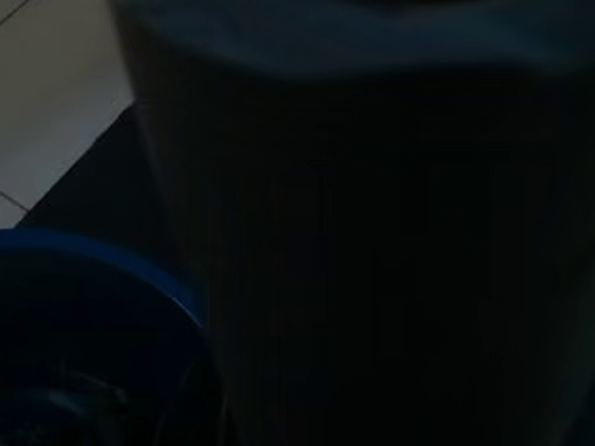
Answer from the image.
camera range gap pixel column 69, row 406 over the broom handle at pixel column 418, row 164 (cm):
64.9
camera range gap pixel column 94, row 180 over pixel column 451, row 168 (cm):
77.4
camera range gap pixel column 54, row 378 over pixel column 540, row 351 (cm):
61.9
camera range gap pixel column 41, row 16 over pixel column 403, row 435 (cm):
82.9
the broom handle at pixel column 418, row 164–pixel column 69, row 406 distance (cm):
69.8
point-to-point distance pixel column 94, row 180–pixel column 403, row 435 (cm):
79.5
spatial distance pixel column 451, row 168 to pixel column 54, row 378 (cm):
67.5
